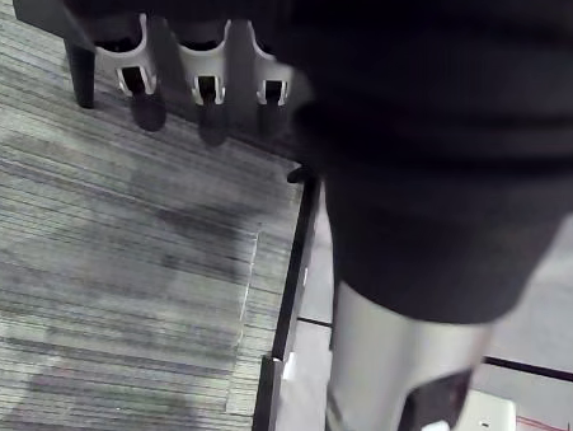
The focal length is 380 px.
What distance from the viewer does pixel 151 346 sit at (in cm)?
60.2

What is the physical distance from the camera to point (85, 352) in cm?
55.3

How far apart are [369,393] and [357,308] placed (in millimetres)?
18

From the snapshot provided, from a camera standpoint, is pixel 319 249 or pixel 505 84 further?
pixel 319 249

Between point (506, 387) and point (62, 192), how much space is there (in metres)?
0.59

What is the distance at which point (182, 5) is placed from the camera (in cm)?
6.9

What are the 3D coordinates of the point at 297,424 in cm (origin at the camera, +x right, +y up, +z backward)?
(1.6, -31.5, -60.5)

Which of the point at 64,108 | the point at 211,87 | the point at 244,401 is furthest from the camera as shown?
the point at 244,401

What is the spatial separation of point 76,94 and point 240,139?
28.4cm

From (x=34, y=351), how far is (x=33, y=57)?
42.9 centimetres

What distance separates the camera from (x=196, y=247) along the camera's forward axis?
0.65 m

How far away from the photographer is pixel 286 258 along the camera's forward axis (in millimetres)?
740

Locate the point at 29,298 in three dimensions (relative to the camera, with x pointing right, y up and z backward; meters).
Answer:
(-0.359, -0.116, -0.521)

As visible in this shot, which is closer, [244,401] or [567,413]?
[567,413]

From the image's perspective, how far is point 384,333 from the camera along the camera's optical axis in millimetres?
65

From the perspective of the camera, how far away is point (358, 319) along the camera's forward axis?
6.7 centimetres

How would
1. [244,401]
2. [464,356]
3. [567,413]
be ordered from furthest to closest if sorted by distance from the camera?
1. [244,401]
2. [567,413]
3. [464,356]

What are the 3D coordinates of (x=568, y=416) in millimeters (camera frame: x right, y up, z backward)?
(219, -156, -325)

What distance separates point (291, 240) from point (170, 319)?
26.4cm

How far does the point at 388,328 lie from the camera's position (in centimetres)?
6.4

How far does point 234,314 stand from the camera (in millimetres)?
677

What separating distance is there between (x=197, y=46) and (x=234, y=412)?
2.166ft

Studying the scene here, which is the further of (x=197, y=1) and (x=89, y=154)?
(x=89, y=154)
